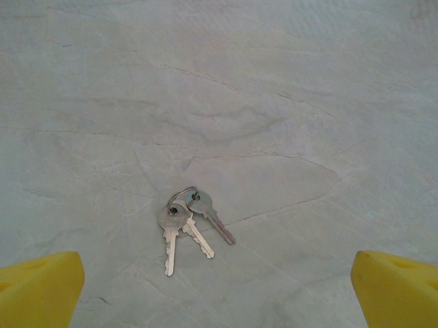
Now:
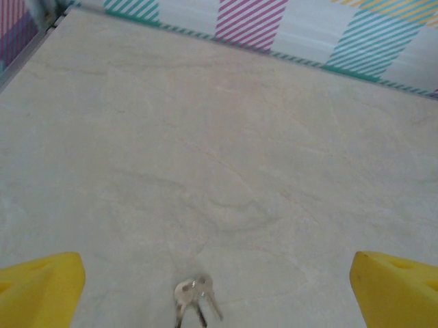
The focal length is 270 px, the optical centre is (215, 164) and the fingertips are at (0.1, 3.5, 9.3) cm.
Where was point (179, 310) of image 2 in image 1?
[169, 240]
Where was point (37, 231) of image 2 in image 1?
out of view
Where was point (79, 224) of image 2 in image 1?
[15, 160]
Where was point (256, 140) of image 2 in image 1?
[236, 51]
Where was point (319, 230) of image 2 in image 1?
[338, 124]
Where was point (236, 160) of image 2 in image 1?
[216, 71]
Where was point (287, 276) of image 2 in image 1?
[312, 178]
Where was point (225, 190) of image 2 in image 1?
[209, 100]
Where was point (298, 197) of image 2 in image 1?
[302, 96]
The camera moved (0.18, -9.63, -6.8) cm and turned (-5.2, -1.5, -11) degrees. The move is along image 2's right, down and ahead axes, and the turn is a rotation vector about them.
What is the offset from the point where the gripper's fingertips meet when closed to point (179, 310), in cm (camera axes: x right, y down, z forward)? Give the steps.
Same point in image 1: (169, 240)
Lens distortion: small
Corrected for the turn = (169, 240) rotated by (5.2, 1.5, 11) degrees = (166, 205)
Shift in y = 205 − 310 = -105 px
Pixels from centre = 205 − 164 = 41 px
Depth = (focal length × move down − pixels from centre × move ahead) / shift = (270 × (-9.63) − 41 × (-6.8)) / (-105) = (-2600.1 − (-278.8)) / (-105) = -2321.3 / (-105) = 22.1 cm
Right of the camera = (x − centre x) × depth / focal length = (179 − 215) × 22.1 / 270 = -2.9 cm
Down from the camera = (y − centre y) × depth / focal length = (310 − 164) × 22.1 / 270 = 12.0 cm
From the fingertips = (right, down, depth) − fingertips = (-2.9, 12.0, 22.1) − (0.1, 3.5, 9.3) = (-3.0, 8.5, 12.8) cm
Between the fingers? no
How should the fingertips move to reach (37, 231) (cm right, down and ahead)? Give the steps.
Same point in image 1: out of view, so can't triangulate
Depth ≈ 23.4 cm
Right of the camera ≈ -15.6 cm
Down from the camera ≈ 5.9 cm
From the fingertips = (right, down, depth) − fingertips = (-15.6, 5.9, 23.4) − (0.1, 3.5, 9.3) = (-15.7, 2.4, 14.1) cm
Between the fingers? no
